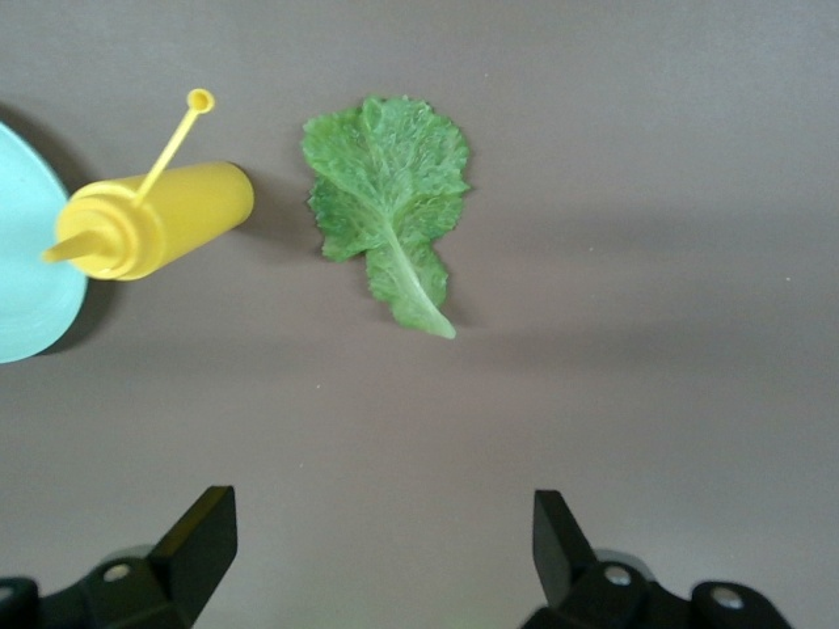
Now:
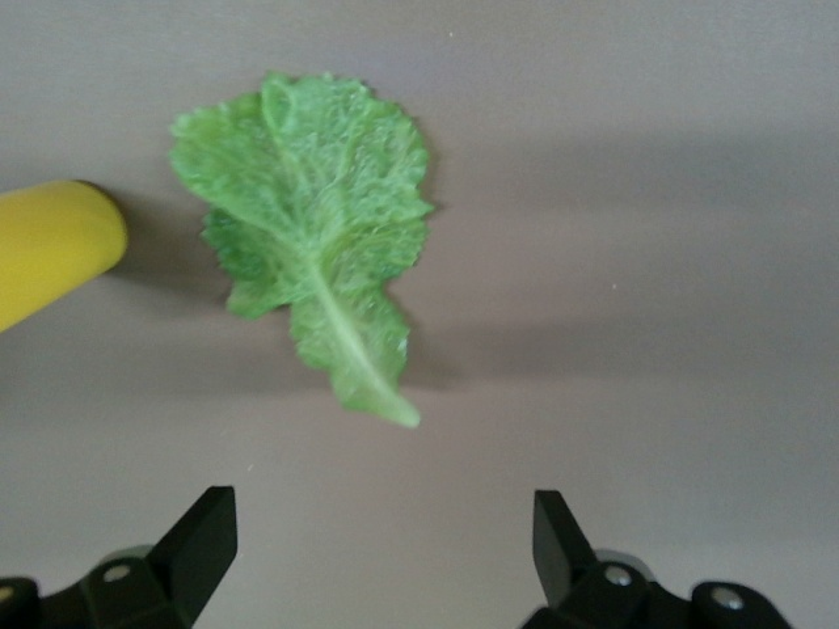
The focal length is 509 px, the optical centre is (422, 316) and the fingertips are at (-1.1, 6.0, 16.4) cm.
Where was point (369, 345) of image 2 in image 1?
[422, 281]
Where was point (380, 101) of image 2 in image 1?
[438, 115]
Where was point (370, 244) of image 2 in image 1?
[424, 212]
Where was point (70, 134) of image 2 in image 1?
[226, 130]
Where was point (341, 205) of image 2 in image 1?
[410, 181]
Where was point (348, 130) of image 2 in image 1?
[416, 133]
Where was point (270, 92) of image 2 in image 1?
[369, 106]
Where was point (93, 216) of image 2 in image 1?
[232, 187]
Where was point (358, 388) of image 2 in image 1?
[414, 309]
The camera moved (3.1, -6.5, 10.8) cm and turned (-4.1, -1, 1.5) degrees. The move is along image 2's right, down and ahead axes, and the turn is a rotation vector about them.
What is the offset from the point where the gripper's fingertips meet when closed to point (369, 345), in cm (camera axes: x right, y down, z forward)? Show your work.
In image 1: (422, 281)
Lens distortion: small
With the camera's turn undone = (422, 281) rotated by (4.1, 1, -1.5) degrees = (430, 244)
Disparity in y = 244 − 345 = -101 px
Pixels from centre = 244 − 316 = -72 px
Depth = (focal length × move down − pixels from centre × move ahead) ÷ disparity = (509 × (-6.5) − (-72) × 10.8) ÷ (-101) = (-3308.5 − (-777.6)) ÷ (-101) = -2530.9 ÷ (-101) = 25.1 cm
Right of the camera = (x − centre x) × depth ÷ focal length = (369 − 422) × 25.1 ÷ 509 = -2.6 cm
Down from the camera = (y − centre y) × depth ÷ focal length = (345 − 316) × 25.1 ÷ 509 = 1.4 cm
From the fingertips = (right, down, depth) − fingertips = (-2.6, 1.4, 25.1) − (-1.1, 6.0, 16.4) = (-1.5, -4.6, 8.7) cm
Between the fingers? no
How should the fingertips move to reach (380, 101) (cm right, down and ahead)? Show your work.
In image 1: (438, 115)
Lens distortion: small
With the camera's turn undone = (438, 115) rotated by (4.1, 1, -1.5) degrees = (442, 71)
Disparity in x = 442 − 380 = 62 px
Pixels from centre = 442 − 422 = 20 px
Depth = (focal length × move right − pixels from centre × move ahead) ÷ disparity = (509 × 3.1 − 20 × 10.8) ÷ 62 = (1577.9 − 216) ÷ 62 = 1361.9 ÷ 62 = 22.0 cm
Right of the camera = (x − centre x) × depth ÷ focal length = (380 − 422) × 22.0 ÷ 509 = -1.8 cm
Down from the camera = (y − centre y) × depth ÷ focal length = (101 − 316) × 22.0 ÷ 509 = -9.3 cm
From the fingertips = (right, down, depth) − fingertips = (-1.8, -9.3, 22.0) − (-1.1, 6.0, 16.4) = (-0.7, -15.3, 5.6) cm
Between the fingers? no
